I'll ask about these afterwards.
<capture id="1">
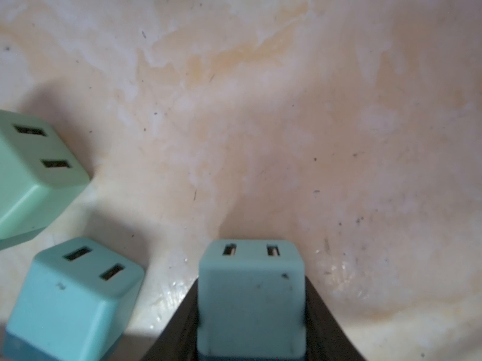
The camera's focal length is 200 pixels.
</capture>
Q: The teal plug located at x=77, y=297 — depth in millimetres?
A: around 85 millimeters
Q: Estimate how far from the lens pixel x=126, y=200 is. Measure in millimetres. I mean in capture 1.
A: around 105 millimeters
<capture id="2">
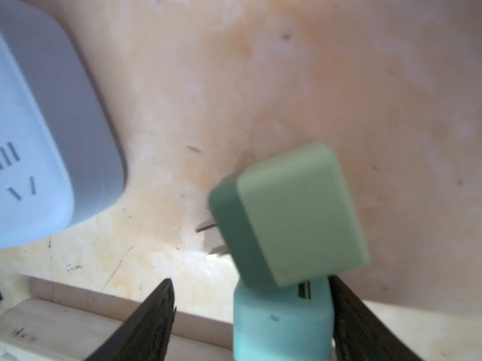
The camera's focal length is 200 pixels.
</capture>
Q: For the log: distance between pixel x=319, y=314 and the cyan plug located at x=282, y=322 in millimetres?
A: around 14 millimeters
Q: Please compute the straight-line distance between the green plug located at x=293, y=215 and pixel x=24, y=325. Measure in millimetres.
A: around 202 millimeters
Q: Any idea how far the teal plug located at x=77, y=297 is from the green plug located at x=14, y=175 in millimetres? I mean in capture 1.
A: around 52 millimeters
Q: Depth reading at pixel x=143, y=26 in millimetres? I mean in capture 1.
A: around 95 millimeters
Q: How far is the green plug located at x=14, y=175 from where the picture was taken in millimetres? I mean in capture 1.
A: around 83 millimeters
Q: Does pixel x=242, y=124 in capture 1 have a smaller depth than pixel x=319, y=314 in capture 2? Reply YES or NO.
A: NO
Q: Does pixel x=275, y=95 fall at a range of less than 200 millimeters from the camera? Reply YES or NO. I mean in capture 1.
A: YES
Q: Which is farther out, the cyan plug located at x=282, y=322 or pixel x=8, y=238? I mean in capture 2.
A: pixel x=8, y=238
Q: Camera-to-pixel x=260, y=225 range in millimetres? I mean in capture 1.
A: around 98 millimeters
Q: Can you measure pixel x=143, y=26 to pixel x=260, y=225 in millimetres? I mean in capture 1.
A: around 104 millimeters
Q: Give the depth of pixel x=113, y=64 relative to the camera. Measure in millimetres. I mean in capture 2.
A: around 95 millimeters
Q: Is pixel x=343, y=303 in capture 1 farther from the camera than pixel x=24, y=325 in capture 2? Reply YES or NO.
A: NO
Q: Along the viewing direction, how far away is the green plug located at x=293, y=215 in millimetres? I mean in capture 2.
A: around 64 millimeters
